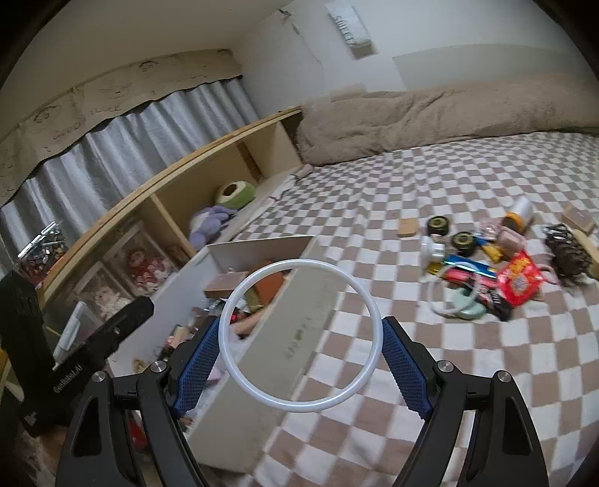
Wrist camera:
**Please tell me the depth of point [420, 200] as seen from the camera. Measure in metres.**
Point [420, 200] sits about 0.474 m away.

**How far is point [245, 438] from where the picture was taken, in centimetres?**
Roughly 18.0 cm from the viewpoint.

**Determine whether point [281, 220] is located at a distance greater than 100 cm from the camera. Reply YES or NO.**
NO

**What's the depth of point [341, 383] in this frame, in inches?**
Looks like 9.5 in.

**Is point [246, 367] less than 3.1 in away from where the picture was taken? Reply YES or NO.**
NO

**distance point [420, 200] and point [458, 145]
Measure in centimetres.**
Looks like 40.6 cm.

